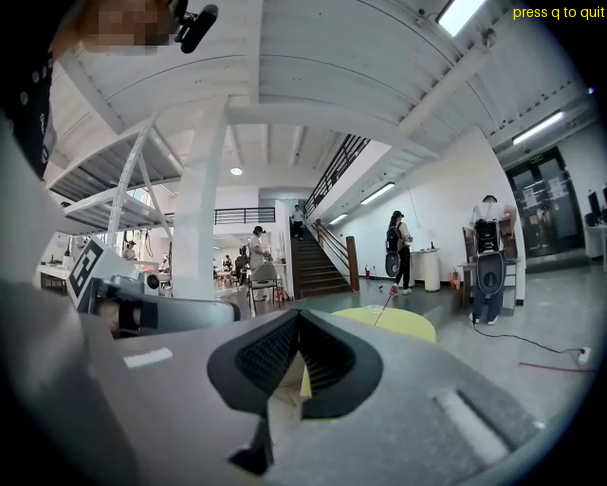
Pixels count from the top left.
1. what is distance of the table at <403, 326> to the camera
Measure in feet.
1.8
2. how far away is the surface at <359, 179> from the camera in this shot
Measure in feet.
8.8
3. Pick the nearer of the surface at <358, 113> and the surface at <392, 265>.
surface at <358, 113>
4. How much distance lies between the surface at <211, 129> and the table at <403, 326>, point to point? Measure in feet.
6.3
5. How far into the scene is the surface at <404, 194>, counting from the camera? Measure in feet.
9.4
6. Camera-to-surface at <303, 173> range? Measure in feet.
24.7
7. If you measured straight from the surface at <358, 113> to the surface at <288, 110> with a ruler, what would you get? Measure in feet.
2.9
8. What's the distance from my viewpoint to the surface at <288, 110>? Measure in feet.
3.9
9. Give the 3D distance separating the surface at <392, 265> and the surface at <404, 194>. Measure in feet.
5.7
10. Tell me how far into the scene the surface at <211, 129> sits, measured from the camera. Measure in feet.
3.0
